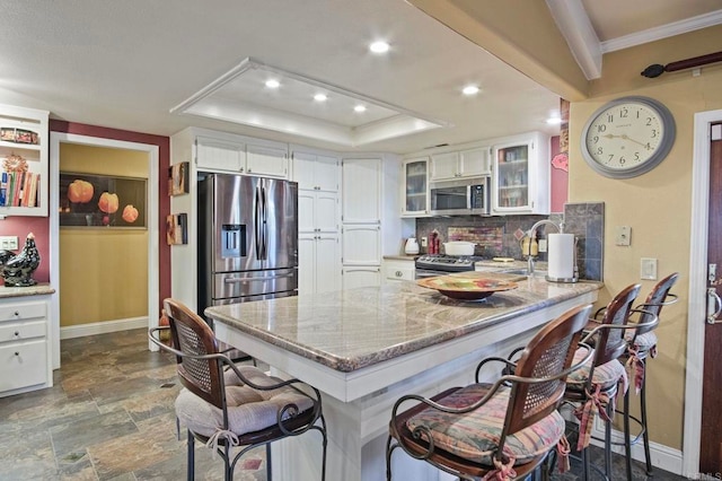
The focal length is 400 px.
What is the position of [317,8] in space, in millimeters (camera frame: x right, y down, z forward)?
(-204, -1090, 1866)

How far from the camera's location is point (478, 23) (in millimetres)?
1558

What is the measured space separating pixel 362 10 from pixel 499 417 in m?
1.81

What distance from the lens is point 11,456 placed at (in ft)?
7.45

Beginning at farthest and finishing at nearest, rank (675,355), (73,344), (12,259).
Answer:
(73,344), (12,259), (675,355)

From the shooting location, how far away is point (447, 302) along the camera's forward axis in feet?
6.07

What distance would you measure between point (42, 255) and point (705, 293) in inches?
197

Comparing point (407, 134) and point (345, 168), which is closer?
point (407, 134)

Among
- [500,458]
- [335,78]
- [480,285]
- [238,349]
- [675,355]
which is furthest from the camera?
[335,78]

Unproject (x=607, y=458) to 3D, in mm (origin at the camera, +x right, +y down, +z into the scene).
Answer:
(1076, 953, 1732)

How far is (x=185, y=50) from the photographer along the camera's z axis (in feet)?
7.50

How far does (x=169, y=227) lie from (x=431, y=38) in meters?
3.38

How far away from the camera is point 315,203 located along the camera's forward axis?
4.83m

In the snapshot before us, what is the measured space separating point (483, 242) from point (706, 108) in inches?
115

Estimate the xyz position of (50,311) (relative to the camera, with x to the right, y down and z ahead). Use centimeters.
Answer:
(-256, 58, 327)

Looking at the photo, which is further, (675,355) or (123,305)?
(123,305)

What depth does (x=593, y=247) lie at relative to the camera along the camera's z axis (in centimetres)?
253

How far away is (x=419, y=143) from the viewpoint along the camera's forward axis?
183 inches

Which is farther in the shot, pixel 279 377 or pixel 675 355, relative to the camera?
pixel 675 355

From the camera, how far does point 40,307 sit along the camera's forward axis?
3.20m

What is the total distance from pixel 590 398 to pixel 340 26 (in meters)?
2.01

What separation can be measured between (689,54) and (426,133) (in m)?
2.30

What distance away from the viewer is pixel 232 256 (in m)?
3.96
